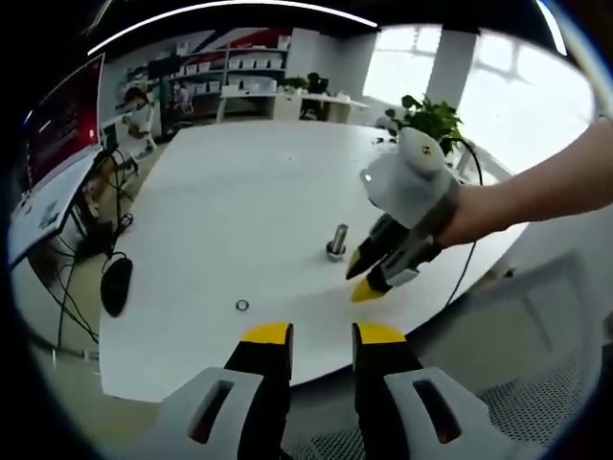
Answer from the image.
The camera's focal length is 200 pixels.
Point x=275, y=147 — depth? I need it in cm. 70.7 centimetres
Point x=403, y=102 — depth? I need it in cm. 78.8 centimetres
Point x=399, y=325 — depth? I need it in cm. 27.7 centimetres
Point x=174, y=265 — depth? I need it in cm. 28.3 centimetres
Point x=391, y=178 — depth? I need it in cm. 13.7 centimetres
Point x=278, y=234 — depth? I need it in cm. 38.0 centimetres
